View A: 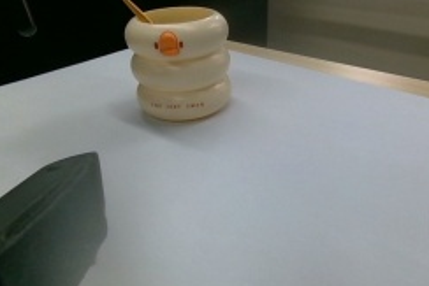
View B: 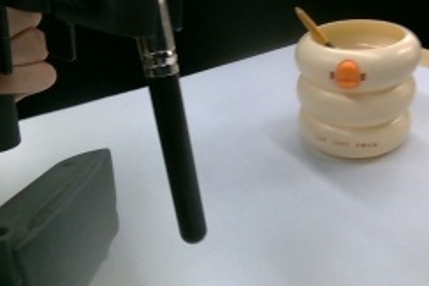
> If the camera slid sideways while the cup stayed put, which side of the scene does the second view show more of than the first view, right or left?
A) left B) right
A) left
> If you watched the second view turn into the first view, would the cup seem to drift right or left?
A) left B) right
A) left
